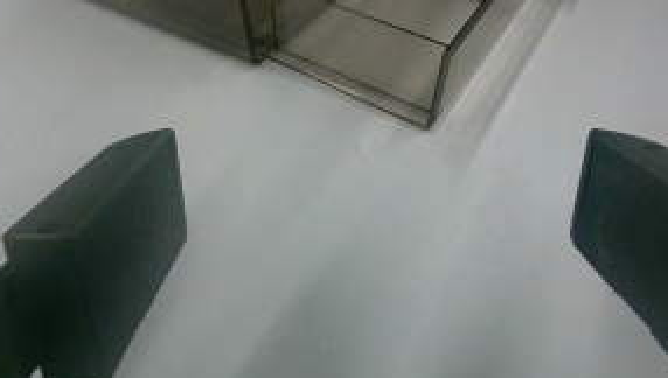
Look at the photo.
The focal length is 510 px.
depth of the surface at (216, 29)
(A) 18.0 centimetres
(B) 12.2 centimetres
A
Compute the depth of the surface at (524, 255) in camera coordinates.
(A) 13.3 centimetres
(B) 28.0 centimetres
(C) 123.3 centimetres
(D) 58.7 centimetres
A
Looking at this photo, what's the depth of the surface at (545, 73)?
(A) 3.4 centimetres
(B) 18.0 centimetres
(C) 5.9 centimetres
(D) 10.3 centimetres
B
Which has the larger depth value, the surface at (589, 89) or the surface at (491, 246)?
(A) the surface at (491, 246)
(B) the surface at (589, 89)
B
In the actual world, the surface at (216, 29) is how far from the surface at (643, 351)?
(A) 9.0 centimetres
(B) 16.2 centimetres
B
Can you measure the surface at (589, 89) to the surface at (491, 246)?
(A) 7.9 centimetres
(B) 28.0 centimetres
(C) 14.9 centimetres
A
